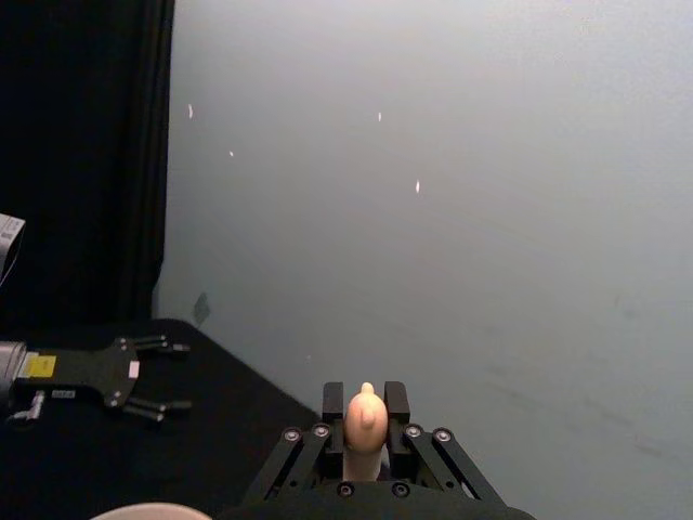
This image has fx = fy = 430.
Quick check: how far is point column 131, row 153 from point column 577, row 468?
1) 186.2cm
2) 98.6cm
Answer:
2
Quick check: how far is point column 114, row 57 from point column 666, row 419?
1) 56.1cm
2) 109.3cm
Answer:
2
Quick check: how far is point column 38, row 173 from point column 37, row 100?
1) 67.2cm
2) 30.9cm
3) 14.2cm
4) 146.4cm
Answer:
3
Where along the depth axis is point column 114, row 57, counting from the camera?
1) 89.9cm
2) 172.9cm
Answer:
1
Looking at this photo, what's the depth of point column 666, row 419?
1) 8.3cm
2) 35.5cm
3) 4.0cm
4) 17.2cm
Answer:
2
depth of point column 131, row 153
1) 94.6cm
2) 50.0cm
Answer:
1
camera to point column 577, row 468 distance pls
1) 87.8cm
2) 40.2cm
3) 18.4cm
Answer:
2
